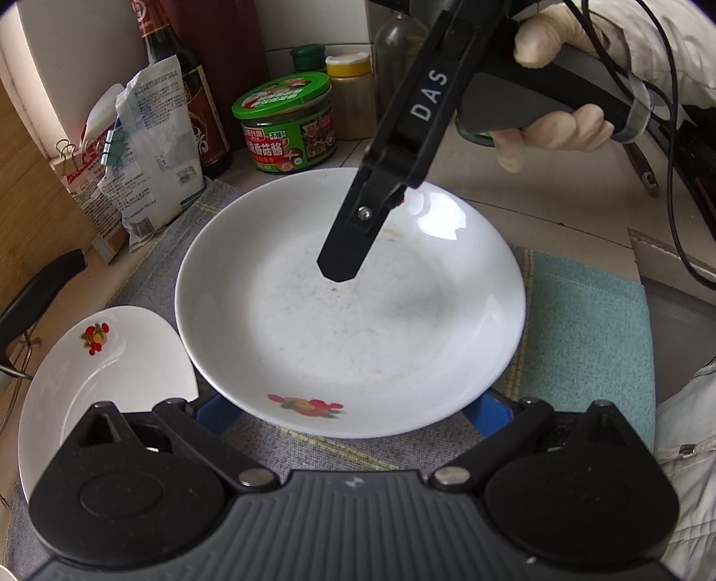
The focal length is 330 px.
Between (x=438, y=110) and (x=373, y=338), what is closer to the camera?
(x=438, y=110)

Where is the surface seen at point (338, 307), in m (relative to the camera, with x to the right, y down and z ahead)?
(-0.008, 0.003, 0.175)

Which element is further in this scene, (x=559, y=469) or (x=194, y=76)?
(x=194, y=76)

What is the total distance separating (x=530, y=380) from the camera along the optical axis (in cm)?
17.3

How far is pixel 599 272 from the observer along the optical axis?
0.210m

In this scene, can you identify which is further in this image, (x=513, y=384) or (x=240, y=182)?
(x=240, y=182)

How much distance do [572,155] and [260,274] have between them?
38.2 centimetres

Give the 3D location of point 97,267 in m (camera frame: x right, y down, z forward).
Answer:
(-0.277, -0.036, 0.280)

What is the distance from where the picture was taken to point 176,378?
0.565 feet

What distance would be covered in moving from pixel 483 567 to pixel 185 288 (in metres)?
0.157

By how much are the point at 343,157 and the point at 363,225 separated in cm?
23.8

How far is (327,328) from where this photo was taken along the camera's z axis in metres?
0.166

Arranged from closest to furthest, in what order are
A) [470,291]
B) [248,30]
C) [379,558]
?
[379,558] → [470,291] → [248,30]

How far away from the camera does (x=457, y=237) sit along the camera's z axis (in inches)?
7.12

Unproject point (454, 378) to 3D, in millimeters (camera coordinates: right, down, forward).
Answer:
(42, 33, 133)

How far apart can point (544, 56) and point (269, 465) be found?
0.245 m

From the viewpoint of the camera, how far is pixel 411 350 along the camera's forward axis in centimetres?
15.6

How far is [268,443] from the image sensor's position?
16.9cm

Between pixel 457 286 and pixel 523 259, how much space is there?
9.1cm

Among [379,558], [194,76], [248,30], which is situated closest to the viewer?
[379,558]

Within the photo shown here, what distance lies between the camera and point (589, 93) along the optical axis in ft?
0.379

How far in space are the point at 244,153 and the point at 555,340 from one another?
14.95 inches

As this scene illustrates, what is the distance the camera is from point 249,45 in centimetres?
30.0
